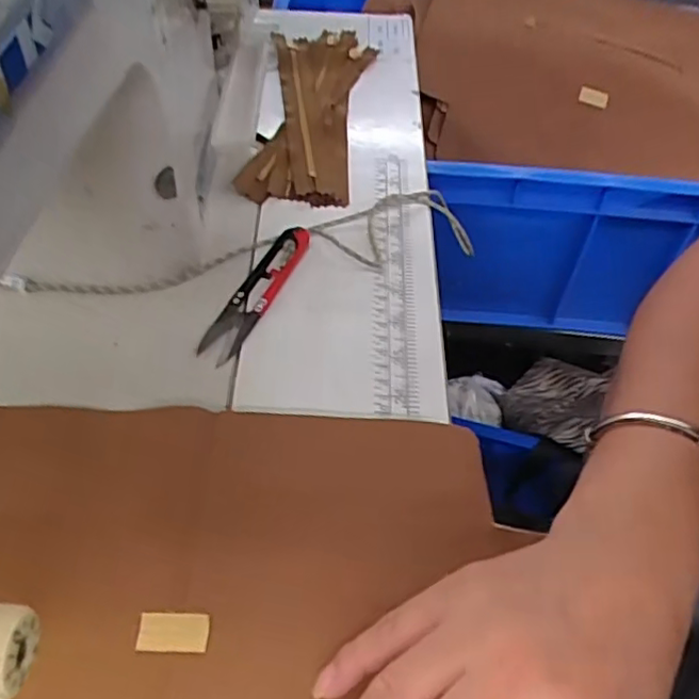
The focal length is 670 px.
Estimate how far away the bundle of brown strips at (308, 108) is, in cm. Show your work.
Edges: (323, 31), (290, 199)
Actual span ≈ 12.7 cm
Apparent span = sqrt((323 - 290)^2 + (199 - 31)^2) = 171 px
Depth = focal length * actual span / apparent span = 670 * 12.7 / 171 = 49.8 cm
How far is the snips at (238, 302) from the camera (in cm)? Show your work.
Edges: (308, 230), (216, 366)
Actual span ≈ 9.4 cm
Apparent span = sqrt((308 - 216)^2 + (366 - 230)^2) = 164 px
Depth = focal length * actual span / apparent span = 670 * 9.4 / 164 = 38.4 cm
